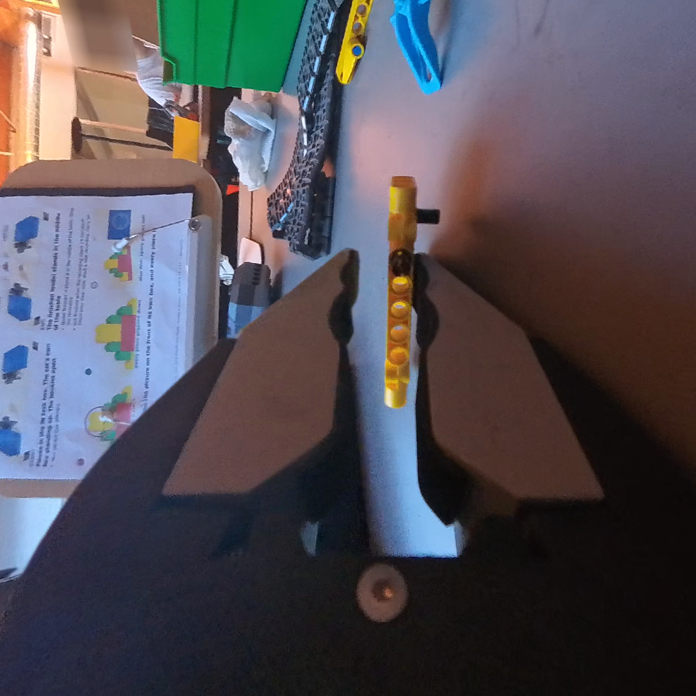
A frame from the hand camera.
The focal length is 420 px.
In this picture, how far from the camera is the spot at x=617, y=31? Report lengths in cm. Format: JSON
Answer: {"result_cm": 7.5}
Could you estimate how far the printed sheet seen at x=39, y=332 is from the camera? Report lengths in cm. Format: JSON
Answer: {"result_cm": 46.0}
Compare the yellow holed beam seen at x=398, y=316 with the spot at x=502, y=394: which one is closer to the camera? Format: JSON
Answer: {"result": "spot at x=502, y=394"}
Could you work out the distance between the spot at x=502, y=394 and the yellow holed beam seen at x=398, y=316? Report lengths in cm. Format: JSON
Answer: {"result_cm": 5.4}
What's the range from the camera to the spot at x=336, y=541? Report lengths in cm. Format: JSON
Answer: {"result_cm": 19.9}
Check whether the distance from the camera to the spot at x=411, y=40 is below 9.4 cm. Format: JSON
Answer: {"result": false}
